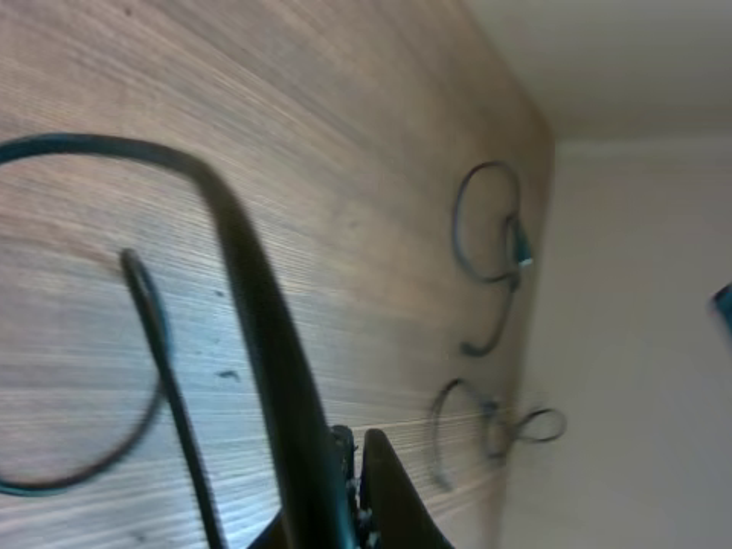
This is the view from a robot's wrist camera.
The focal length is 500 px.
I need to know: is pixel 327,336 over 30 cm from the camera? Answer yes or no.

Yes.

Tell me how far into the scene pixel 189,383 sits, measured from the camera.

34.3 cm.

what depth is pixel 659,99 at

73.1 cm.

